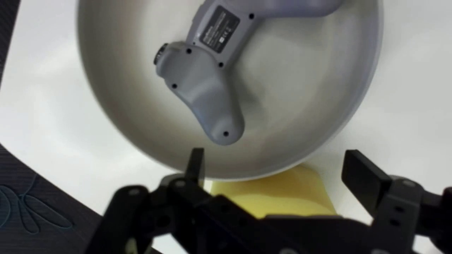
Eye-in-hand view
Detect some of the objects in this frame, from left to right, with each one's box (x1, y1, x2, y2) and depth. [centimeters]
- gray bowl: [78, 0, 383, 180], 24.0 cm
- gray game controller: [154, 0, 343, 145], 20.5 cm
- yellow sponge: [211, 166, 336, 218], 23.3 cm

